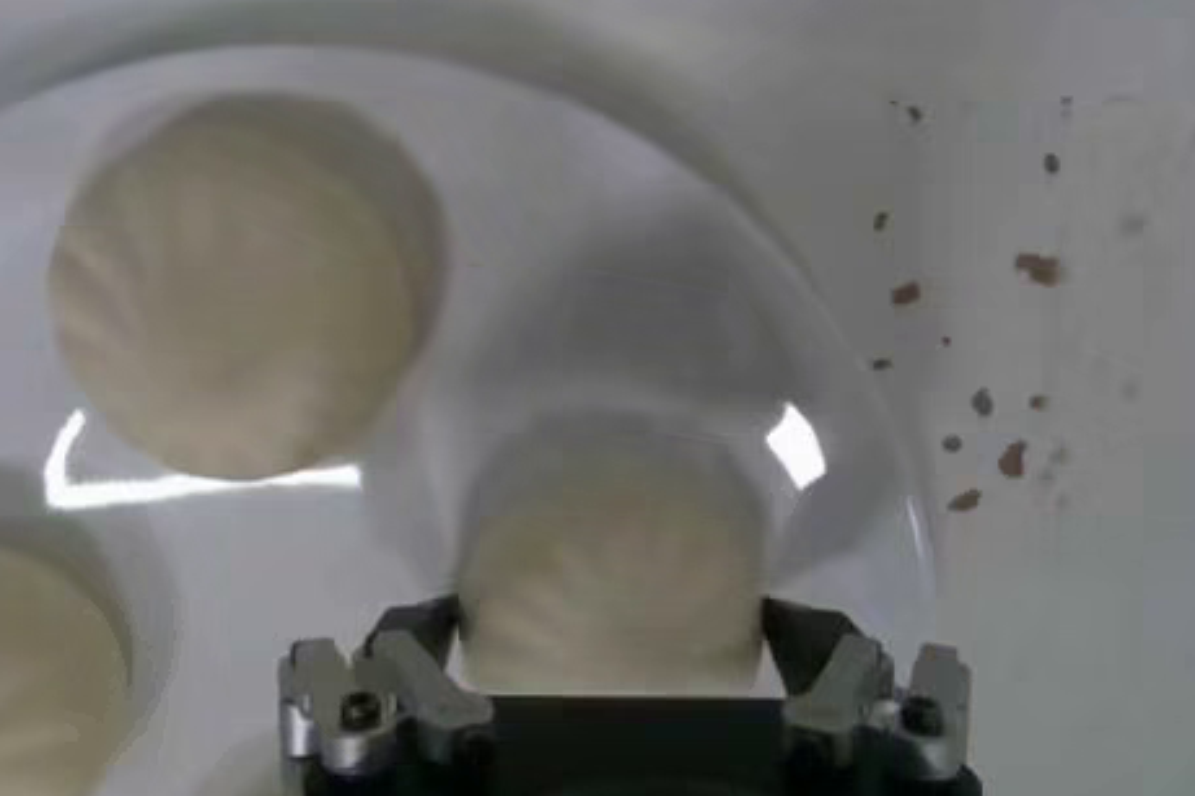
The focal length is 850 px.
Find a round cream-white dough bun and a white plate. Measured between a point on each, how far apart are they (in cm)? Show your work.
Round cream-white dough bun: at (242, 265), depth ≈ 19.5 cm
White plate: at (628, 304), depth ≈ 22.0 cm
Gap in the image plane ≈ 9.1 cm
Depth gap = 22.0 - 19.5 = 2.5 cm
Distance = √(gap in the image plane² + depth gap²) = √(9.1² + 2.5²) = 9.4 cm
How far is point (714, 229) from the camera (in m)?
0.209
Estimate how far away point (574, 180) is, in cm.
20.7
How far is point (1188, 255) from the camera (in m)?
0.252
